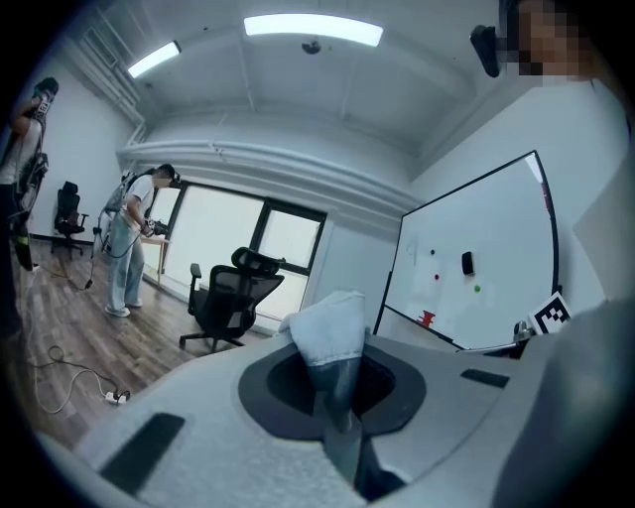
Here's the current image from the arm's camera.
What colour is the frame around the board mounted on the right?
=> The frame around the board is black.
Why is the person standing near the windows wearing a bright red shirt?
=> The person near the windows is wearing a white shirt, not a bright red one.
Need the farther of the black chair at 231,297 and point 196,244 from the camera.
=> point 196,244
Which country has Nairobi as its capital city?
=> Nairobi is the capital city of Kenya.
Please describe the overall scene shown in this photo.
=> The photo shows an indoor room with pale walls, a wooden-look floor and bright ceiling lights, seen through a wide-angle lens. People wearing equipment stand on the left, office chairs are placed near the windows and the wall, and a large board is on the right. A pale grey surface with a dark-rimmed opening fills much of the foreground.
